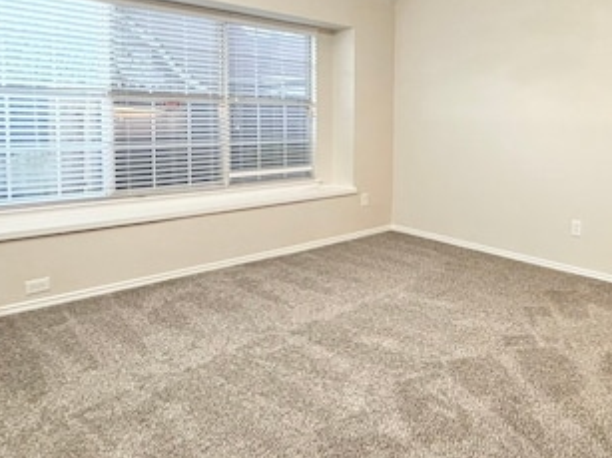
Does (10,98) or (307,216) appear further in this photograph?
(307,216)

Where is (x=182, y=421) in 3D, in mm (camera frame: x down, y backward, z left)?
(744, -2360, 449)

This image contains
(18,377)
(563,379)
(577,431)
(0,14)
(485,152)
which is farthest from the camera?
(485,152)

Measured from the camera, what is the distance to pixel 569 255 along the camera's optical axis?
12.3ft

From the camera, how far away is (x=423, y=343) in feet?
9.27

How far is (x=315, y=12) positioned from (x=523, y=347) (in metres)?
3.32

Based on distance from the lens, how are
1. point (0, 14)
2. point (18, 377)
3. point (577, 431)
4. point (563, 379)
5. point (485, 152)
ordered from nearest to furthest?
point (577, 431), point (563, 379), point (18, 377), point (0, 14), point (485, 152)

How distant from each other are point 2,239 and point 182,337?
4.23ft

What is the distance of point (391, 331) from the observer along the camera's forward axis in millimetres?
3002

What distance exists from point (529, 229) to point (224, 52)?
9.93ft

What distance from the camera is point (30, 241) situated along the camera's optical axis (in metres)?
3.66

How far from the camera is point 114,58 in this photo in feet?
13.3

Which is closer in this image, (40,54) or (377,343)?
(377,343)

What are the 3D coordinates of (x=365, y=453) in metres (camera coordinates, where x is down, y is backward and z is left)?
(0.81, -2.01, -0.25)

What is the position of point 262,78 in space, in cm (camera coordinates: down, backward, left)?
(-141, -476, 37)

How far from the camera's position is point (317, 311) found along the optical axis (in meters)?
3.38

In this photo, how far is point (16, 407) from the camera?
258 centimetres

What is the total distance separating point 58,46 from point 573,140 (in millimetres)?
3788

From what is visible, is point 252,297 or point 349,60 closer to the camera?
point 252,297

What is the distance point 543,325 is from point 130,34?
3601 mm

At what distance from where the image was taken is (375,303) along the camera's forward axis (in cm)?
343

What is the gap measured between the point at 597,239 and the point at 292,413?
2614 millimetres

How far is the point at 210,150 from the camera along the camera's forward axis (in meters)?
4.65
